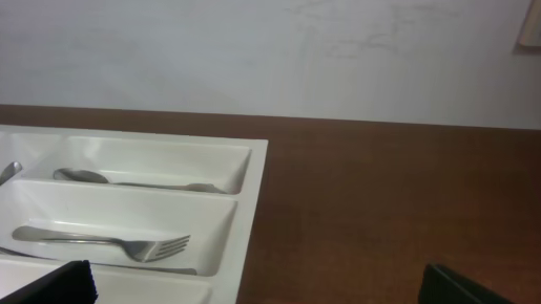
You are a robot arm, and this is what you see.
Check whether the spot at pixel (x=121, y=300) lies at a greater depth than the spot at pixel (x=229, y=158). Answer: no
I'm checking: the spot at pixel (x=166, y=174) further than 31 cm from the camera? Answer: yes
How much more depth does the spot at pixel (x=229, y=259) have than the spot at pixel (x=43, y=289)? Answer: 19 cm
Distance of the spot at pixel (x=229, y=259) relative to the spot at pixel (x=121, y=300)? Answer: 9 cm
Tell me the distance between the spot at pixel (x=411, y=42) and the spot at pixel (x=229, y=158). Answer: 36 cm
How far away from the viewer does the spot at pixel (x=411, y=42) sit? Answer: 56 cm
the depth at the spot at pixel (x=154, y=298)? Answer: 24 cm
